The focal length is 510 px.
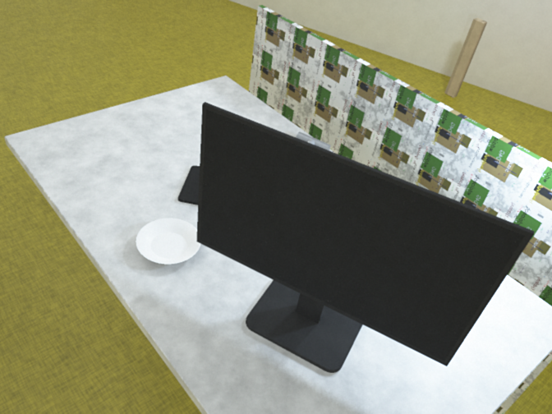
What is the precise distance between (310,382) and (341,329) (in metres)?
0.142

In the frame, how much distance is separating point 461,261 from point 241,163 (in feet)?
1.331

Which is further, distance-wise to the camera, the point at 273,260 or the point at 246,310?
the point at 246,310

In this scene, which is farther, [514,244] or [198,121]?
[198,121]

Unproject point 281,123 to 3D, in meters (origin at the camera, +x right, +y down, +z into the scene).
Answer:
(0.017, -0.278, 1.693)

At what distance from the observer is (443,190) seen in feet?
4.956

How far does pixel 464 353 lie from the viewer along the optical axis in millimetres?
1098

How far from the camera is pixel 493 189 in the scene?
4.555ft

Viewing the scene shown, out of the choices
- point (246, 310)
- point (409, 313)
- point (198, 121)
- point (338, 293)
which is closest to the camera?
point (409, 313)

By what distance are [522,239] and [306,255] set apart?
14.82 inches

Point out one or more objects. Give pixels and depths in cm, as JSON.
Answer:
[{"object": "plate", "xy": [167, 241], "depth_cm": 121.9}, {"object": "monitor", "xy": [345, 245], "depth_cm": 91.6}]

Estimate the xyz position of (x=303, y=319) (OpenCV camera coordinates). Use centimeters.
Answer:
(5.9, 24.2, 109.2)

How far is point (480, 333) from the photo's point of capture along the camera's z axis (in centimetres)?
114.4

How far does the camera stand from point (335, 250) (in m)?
0.934

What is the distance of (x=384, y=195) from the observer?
2.688ft

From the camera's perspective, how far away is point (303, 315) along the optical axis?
1097 millimetres

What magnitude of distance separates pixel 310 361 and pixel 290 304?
142 mm

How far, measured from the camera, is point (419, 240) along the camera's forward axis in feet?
2.741
